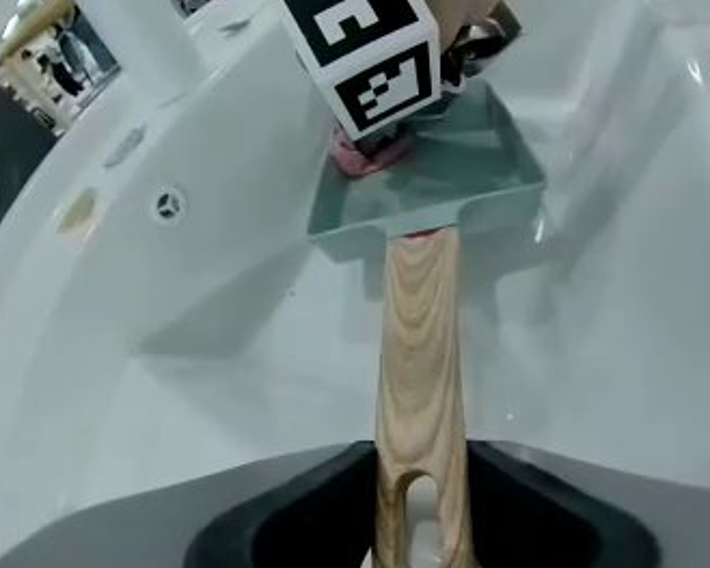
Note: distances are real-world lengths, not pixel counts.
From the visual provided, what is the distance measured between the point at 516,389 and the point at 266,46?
0.33m

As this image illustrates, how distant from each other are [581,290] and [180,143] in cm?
29.9

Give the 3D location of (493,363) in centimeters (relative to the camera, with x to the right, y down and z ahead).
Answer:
(8.8, 5.3, 19.3)

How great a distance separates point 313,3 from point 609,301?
23.9cm

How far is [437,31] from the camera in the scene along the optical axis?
0.421ft

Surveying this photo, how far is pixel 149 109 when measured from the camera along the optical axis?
226 mm

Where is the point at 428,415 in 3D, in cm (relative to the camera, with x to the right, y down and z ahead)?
(2.3, 4.4, 10.2)

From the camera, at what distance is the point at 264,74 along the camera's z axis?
253 mm

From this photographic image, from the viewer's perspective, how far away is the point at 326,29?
0.431 feet

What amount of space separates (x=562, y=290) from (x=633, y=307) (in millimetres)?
49

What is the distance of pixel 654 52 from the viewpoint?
13.4cm

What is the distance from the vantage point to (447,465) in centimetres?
9.2

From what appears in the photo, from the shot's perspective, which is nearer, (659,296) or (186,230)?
(659,296)

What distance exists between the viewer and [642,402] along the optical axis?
12.9 centimetres

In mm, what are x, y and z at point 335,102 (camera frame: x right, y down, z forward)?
(-13, -96, 161)

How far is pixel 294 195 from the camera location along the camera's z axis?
0.30 metres

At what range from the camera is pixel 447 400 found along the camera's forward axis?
0.10m

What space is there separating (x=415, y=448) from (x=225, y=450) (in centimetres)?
9.2

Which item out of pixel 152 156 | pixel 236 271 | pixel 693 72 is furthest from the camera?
pixel 236 271

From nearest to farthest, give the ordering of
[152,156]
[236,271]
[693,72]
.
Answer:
1. [693,72]
2. [152,156]
3. [236,271]

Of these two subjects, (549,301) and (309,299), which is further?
(309,299)

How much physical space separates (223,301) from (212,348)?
38mm

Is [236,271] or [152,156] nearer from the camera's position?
[152,156]
